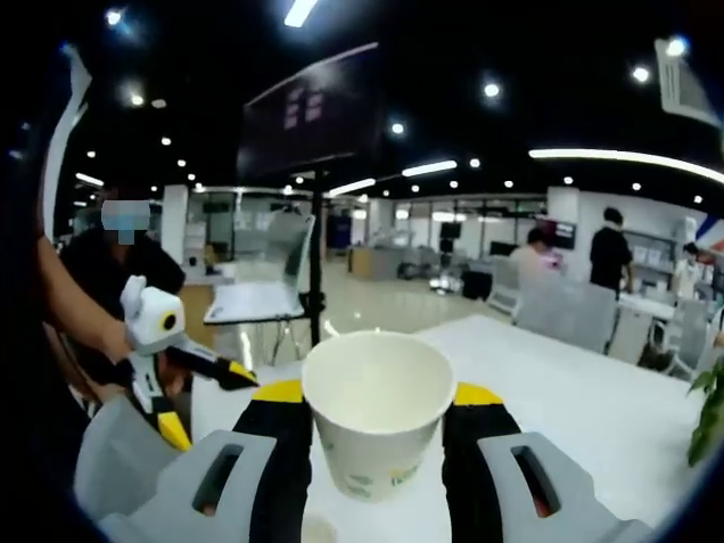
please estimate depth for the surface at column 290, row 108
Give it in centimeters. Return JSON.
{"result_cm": 56.6}
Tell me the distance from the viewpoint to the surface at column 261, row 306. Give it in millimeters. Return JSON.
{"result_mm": 615}
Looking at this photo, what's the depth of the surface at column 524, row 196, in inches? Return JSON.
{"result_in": 182.6}
